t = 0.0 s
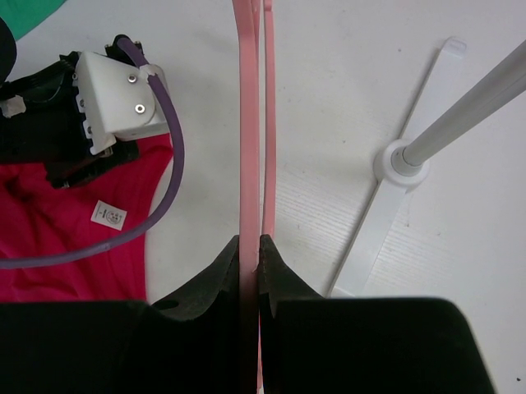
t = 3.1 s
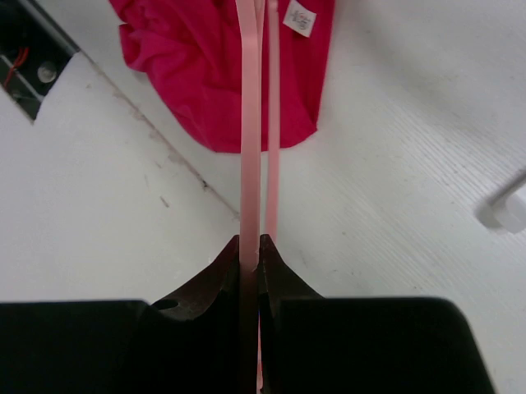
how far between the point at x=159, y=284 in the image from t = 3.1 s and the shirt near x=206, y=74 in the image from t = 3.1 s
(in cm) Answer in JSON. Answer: {"result_cm": 26}
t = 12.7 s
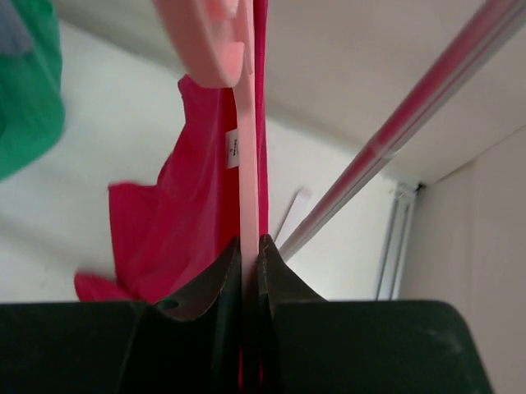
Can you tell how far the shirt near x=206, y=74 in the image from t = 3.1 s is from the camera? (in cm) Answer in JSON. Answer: {"result_cm": 35}
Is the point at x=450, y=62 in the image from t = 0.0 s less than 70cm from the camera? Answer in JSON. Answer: {"result": true}
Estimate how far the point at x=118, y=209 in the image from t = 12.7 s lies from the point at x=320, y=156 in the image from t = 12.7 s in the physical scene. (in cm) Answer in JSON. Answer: {"result_cm": 45}
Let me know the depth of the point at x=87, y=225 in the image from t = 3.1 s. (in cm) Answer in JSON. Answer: {"result_cm": 43}
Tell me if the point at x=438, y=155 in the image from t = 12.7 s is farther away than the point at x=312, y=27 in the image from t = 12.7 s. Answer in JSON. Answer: {"result": true}
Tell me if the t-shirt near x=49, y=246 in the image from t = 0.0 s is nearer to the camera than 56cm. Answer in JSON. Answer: {"result": true}
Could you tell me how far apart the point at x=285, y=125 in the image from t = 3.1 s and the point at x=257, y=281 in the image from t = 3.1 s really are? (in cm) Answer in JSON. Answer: {"result_cm": 27}
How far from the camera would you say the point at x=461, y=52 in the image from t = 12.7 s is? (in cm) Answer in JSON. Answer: {"result_cm": 15}
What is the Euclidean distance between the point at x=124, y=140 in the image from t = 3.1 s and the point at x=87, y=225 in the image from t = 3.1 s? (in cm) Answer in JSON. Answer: {"result_cm": 13}
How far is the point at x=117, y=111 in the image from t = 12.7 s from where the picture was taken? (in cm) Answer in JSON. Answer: {"result_cm": 69}
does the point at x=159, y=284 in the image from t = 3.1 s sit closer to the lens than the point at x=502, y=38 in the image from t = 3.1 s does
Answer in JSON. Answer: {"result": false}
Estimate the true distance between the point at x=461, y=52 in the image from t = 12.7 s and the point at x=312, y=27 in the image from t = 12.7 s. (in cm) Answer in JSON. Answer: {"result_cm": 48}
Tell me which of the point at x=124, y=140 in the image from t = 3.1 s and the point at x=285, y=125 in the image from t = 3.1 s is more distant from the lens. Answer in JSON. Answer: {"result": "point at x=124, y=140 in the image from t = 3.1 s"}
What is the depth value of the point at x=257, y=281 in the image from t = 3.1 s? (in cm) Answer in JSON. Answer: {"result_cm": 9}
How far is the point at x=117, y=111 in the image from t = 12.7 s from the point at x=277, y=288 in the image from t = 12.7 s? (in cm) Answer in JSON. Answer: {"result_cm": 71}
